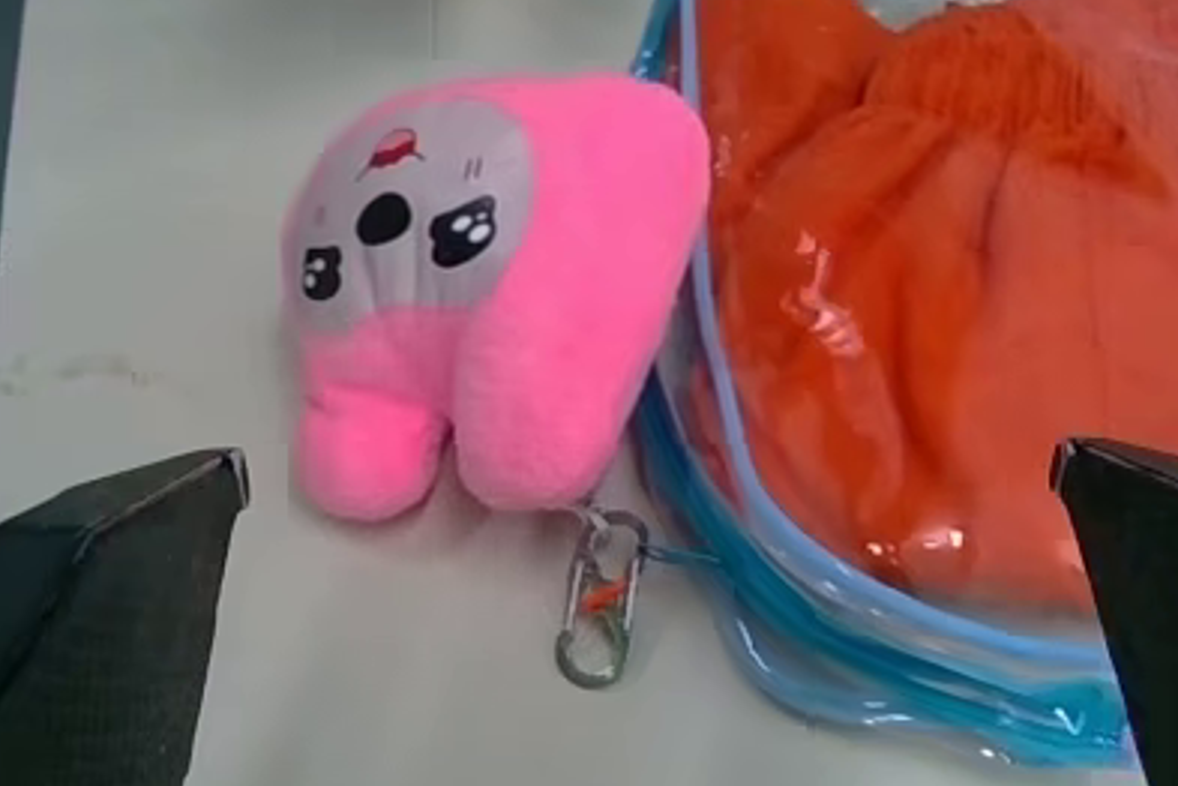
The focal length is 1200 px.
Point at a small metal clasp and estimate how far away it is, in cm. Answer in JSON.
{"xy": [597, 595], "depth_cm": 22.6}
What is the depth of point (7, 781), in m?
0.061
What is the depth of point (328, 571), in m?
0.234
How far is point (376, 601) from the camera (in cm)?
22.9
